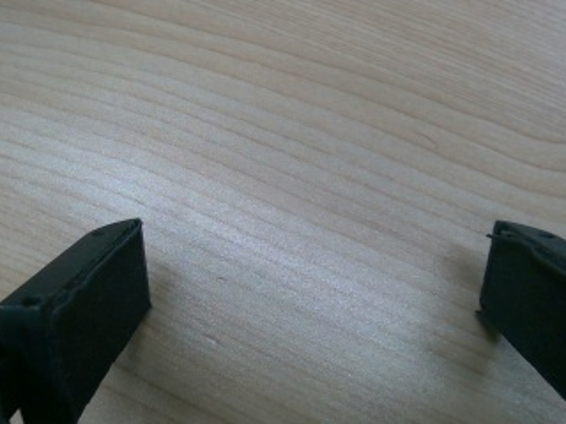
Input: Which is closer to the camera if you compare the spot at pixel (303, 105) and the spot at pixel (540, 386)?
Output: the spot at pixel (540, 386)
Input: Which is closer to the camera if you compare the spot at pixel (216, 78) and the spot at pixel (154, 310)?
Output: the spot at pixel (154, 310)
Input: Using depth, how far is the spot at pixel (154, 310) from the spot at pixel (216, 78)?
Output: 7.5 cm
